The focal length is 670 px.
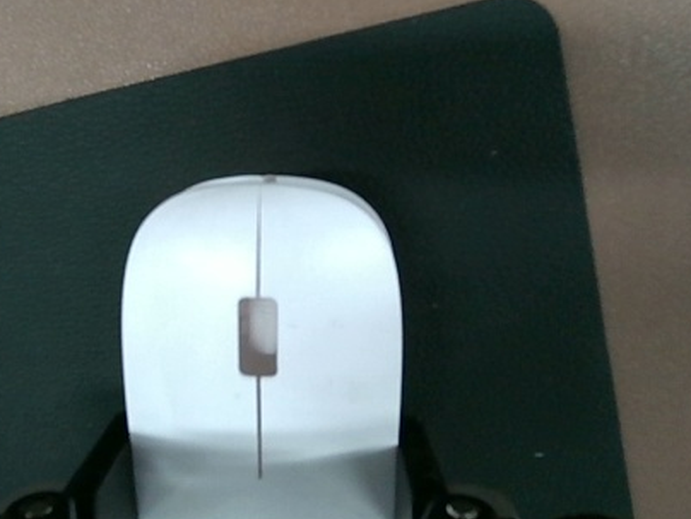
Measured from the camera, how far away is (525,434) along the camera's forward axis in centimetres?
16.4

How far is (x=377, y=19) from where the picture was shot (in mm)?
141

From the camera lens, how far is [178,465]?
0.131 metres

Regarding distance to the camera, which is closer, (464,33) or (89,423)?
(464,33)

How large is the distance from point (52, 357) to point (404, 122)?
100 mm

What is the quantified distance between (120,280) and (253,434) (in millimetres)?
51

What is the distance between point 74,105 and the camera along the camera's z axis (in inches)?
5.63

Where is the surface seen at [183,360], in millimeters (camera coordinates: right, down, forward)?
(-31, 19, 125)

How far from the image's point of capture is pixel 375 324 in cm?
12.7

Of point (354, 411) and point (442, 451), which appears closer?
point (354, 411)

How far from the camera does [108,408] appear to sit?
16.1 cm

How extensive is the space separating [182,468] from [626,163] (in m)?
0.115

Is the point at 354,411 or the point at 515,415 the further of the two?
the point at 515,415

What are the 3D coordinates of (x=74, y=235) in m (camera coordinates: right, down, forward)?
(-0.063, -0.006, 0.150)

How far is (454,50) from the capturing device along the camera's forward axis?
142mm

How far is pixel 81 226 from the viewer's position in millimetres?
150

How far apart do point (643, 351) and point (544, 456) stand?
3.4cm

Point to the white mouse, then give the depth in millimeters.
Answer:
[260, 369], 126 millimeters
